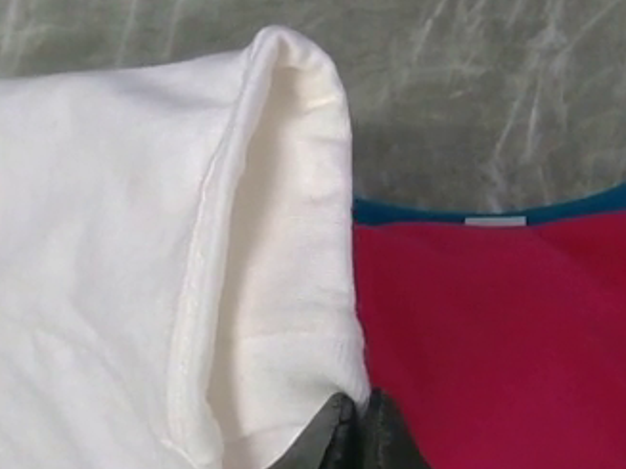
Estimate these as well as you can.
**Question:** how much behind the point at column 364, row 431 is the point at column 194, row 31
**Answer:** Depth difference is 20.1 centimeters.

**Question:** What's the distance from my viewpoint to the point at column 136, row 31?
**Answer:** 32.1 centimeters or so.

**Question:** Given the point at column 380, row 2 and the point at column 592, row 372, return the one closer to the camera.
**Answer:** The point at column 592, row 372, by the look of it.

